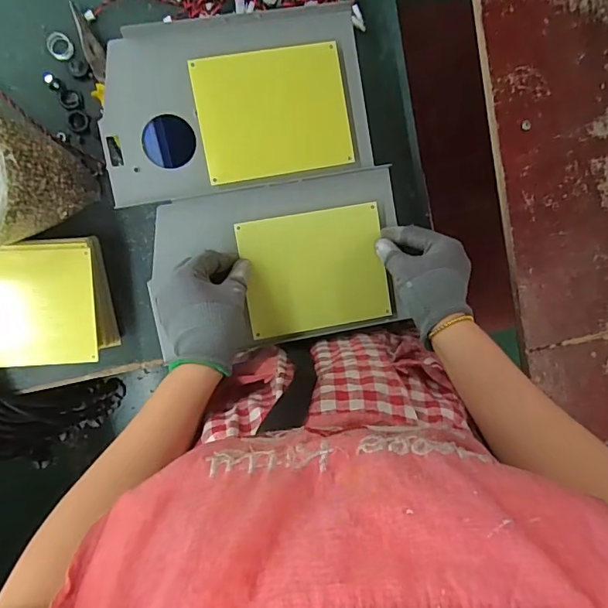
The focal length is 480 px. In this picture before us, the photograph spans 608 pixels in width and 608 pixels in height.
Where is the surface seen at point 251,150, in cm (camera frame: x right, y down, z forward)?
(-5.5, -16.0, 49.6)

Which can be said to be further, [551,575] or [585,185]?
[585,185]

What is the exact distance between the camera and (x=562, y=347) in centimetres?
57.8

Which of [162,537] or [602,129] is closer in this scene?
[162,537]

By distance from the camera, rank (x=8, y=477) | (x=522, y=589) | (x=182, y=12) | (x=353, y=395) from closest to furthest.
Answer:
(x=522, y=589) < (x=353, y=395) < (x=182, y=12) < (x=8, y=477)

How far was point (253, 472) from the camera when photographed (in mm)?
223

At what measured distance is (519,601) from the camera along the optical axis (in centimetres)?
16.2

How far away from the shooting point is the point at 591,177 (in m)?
0.559

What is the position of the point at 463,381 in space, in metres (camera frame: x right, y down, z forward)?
(0.142, 0.069, 0.424)

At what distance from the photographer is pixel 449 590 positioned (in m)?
0.166

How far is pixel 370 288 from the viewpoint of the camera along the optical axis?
1.707ft

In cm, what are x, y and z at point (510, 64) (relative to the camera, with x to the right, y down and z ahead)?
(23.1, -26.8, 53.3)

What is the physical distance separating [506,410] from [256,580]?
287mm

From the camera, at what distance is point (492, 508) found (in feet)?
0.620

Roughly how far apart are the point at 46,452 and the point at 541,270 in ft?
2.709

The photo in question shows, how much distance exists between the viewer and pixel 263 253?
1.646 feet

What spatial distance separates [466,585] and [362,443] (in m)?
0.078

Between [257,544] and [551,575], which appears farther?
[257,544]

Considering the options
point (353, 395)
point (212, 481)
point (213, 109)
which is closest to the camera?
point (212, 481)

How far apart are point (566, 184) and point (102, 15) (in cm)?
56.8

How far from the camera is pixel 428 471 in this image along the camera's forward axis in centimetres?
21.0

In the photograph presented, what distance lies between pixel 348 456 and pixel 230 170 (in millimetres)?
354

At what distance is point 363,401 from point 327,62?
1.125ft
